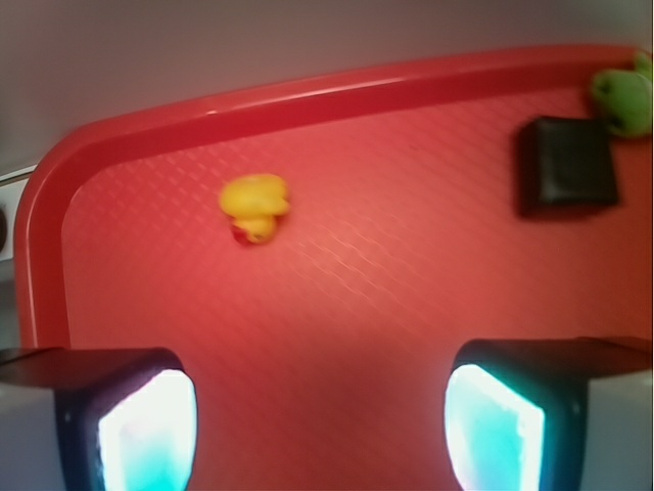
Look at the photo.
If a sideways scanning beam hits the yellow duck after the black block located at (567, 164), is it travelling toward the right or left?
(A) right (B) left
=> (B) left
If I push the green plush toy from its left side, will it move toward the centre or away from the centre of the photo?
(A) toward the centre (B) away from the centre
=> (B) away from the centre
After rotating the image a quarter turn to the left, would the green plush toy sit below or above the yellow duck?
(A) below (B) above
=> (B) above
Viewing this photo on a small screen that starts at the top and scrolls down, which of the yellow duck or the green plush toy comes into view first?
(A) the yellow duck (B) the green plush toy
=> (B) the green plush toy
